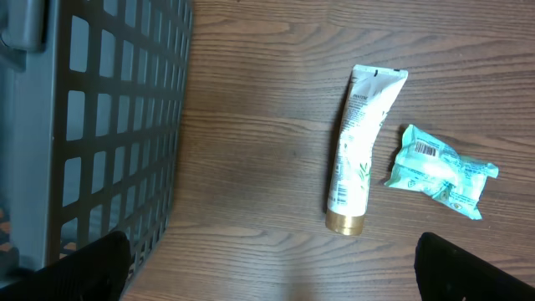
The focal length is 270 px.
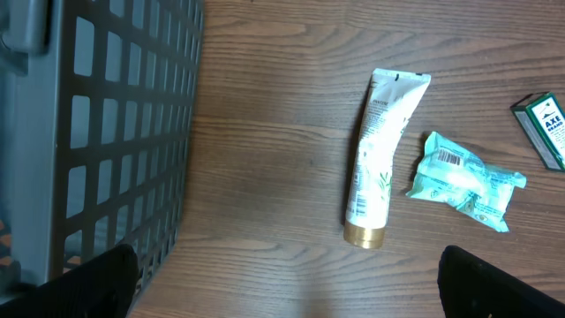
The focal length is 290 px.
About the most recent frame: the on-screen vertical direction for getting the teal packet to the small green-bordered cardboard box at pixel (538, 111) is up
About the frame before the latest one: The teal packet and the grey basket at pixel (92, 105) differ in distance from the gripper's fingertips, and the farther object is the teal packet.
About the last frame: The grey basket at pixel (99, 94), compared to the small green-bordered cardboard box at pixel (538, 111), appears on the left side in the image.
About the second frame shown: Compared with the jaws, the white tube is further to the right in the image.
